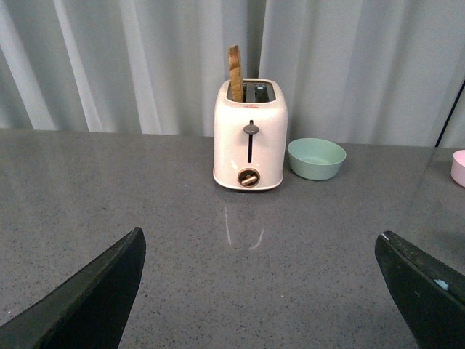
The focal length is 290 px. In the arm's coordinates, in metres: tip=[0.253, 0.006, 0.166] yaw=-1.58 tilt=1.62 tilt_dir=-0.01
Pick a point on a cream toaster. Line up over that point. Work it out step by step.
Cream toaster: pixel (251, 127)
Going straight down, the gripper lands: below the image
Error right in the image ≈ 0.024 m
Error up in the image ≈ 0.364 m
Image right, in the arm's axes = (cos(yaw), sin(yaw)) = (cos(-1.58), sin(-1.58)) = (-0.009, -1.000)
Image up, in the arm's axes = (-sin(yaw), cos(yaw)) = (1.000, -0.009)
Move = error right × image right + error up × image up = 0.024 × (-0.009, -1.000) + 0.364 × (1.000, -0.009) = (0.364, -0.027) m
Target = tip + move = (0.253, 0.006) + (0.364, -0.027) = (0.617, -0.021) m
Length of the move = √(0.364² + (-0.027)²) = 0.365 m
Lined up before the move (within 0.02 m)? 0.365 ≥ 0.02, so no
